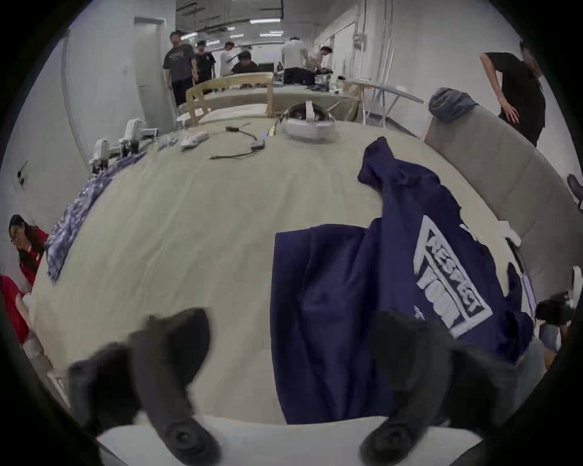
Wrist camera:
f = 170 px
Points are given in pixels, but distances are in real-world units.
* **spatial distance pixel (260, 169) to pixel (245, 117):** 74 cm.
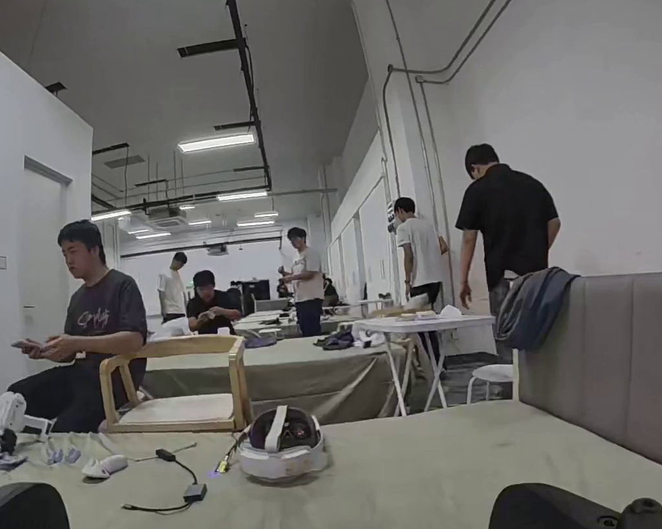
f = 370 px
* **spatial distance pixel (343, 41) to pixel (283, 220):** 365 cm.
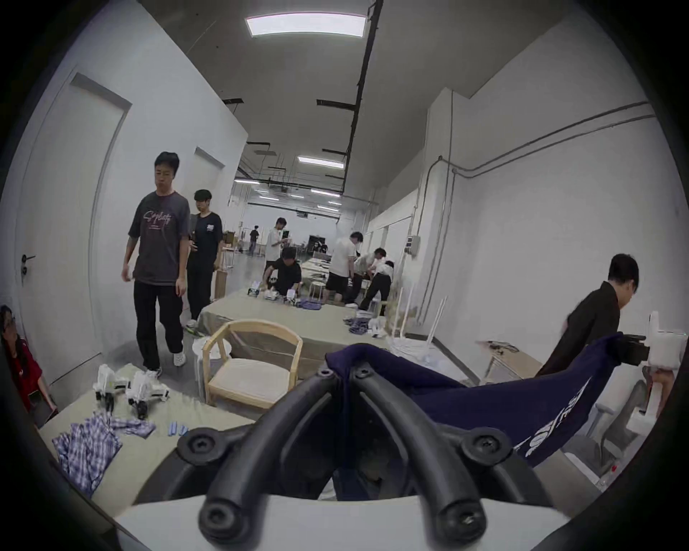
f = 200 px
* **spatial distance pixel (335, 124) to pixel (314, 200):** 288 cm.
